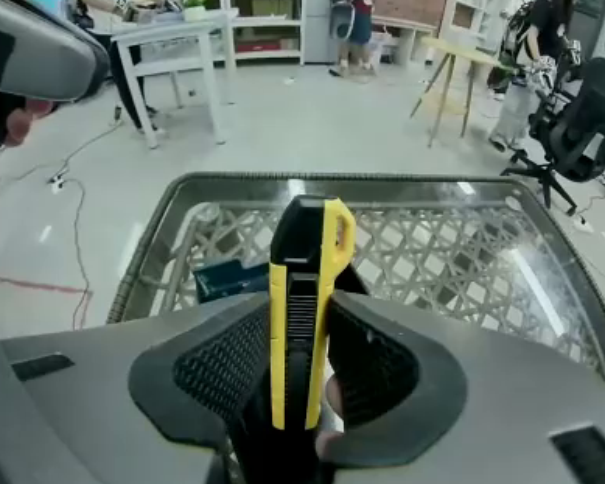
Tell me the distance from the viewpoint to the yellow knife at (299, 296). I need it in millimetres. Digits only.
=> 104
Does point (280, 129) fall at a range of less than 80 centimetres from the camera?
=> no
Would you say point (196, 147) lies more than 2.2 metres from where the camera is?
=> no
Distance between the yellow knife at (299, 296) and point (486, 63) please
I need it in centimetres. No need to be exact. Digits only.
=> 176
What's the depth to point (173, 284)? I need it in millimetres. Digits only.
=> 241
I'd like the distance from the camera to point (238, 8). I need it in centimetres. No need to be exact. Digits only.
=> 209
